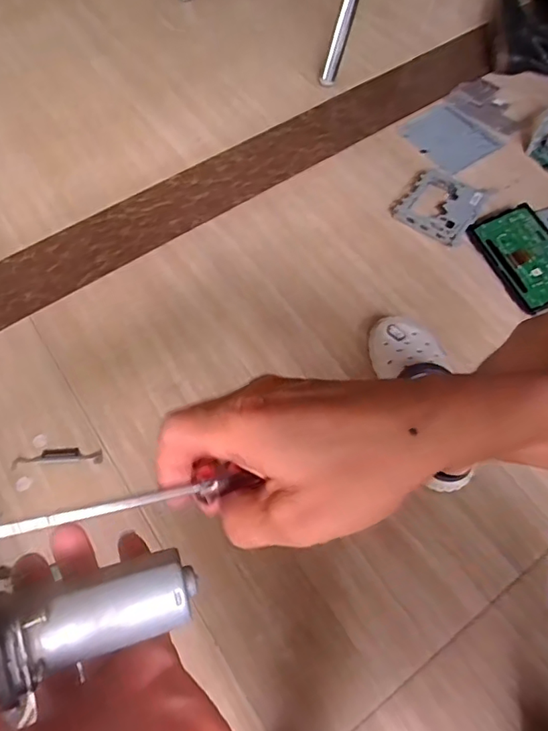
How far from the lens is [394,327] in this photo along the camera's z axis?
2.782 ft

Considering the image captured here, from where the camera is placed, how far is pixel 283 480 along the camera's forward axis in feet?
0.73

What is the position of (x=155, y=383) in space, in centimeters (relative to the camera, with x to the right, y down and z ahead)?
(-19.7, 2.9, 88.5)

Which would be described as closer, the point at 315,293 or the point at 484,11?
the point at 315,293

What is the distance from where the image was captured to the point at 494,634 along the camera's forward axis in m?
0.70

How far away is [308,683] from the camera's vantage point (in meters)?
0.67

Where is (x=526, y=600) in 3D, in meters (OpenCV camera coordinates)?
(0.336, 0.311, 0.713)

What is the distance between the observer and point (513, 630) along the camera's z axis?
698 mm

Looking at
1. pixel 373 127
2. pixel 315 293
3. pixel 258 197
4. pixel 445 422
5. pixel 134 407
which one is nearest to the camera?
pixel 445 422

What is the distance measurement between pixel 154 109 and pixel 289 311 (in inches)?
24.87

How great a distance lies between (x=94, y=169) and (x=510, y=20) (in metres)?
0.95

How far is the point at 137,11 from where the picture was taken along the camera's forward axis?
135.2 cm

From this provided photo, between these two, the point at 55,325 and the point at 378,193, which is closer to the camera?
the point at 55,325

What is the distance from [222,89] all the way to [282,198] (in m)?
0.38

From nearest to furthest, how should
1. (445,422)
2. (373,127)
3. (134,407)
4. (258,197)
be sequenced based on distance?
(445,422) < (134,407) < (258,197) < (373,127)

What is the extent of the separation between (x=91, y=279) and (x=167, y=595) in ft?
2.75

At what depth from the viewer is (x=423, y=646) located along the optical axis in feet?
2.27

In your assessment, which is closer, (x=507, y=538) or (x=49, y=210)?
(x=507, y=538)

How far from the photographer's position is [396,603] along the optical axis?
2.373 feet

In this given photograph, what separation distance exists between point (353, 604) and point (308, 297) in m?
0.50

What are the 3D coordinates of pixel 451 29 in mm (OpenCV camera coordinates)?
(433, -824, 1258)

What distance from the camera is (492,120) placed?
109.3 centimetres

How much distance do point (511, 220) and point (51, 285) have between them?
870mm
